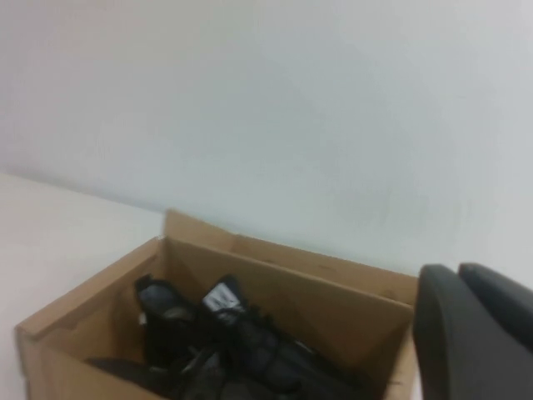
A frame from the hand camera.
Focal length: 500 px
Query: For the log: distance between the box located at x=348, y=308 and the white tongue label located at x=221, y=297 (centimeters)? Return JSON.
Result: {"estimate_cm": 13.8}
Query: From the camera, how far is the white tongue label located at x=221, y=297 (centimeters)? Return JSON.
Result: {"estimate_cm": 50.5}
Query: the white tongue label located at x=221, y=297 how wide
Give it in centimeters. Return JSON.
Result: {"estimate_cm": 2.6}
